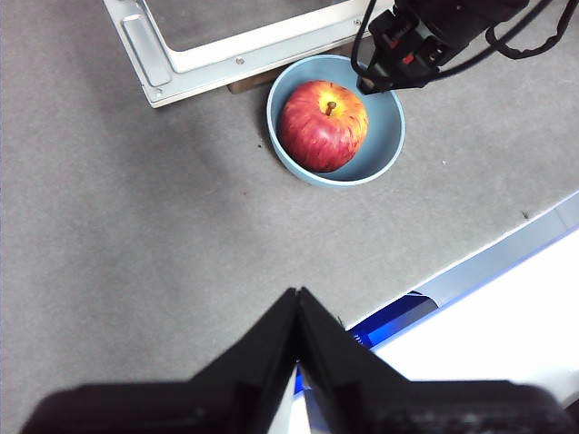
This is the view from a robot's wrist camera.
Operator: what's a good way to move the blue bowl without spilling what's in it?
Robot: grip it gently by the rim and keep it level so nothing rolls out.
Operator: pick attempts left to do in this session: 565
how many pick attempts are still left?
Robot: 565 pick attempts
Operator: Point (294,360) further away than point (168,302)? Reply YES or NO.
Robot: NO
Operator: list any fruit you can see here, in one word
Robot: apple
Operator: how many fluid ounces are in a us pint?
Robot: there are 16 us fluid ounces in a us pint.
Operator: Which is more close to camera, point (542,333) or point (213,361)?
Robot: point (213,361)
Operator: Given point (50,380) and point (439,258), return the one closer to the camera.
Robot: point (50,380)
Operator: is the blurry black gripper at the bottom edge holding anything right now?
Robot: no, there's nothing between its black fingers.
